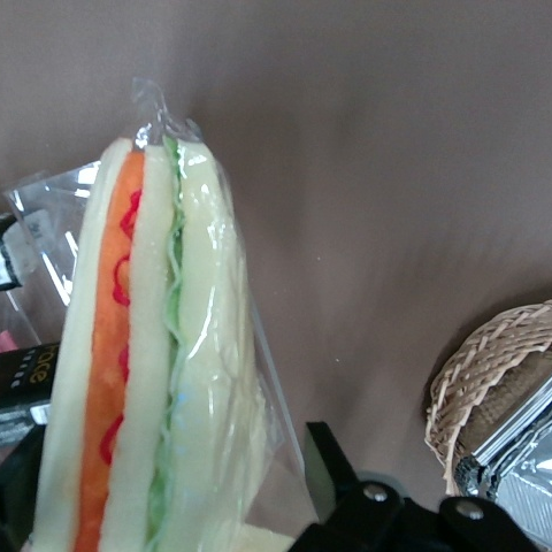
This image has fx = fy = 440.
Operator: How far apart sideways are the gripper tips and the sandwich at (155, 453), and in what direction?
Robot: left by 0.6 centimetres
Operator: the depth at the sandwich at (155, 453)?
Robot: 12.0 centimetres
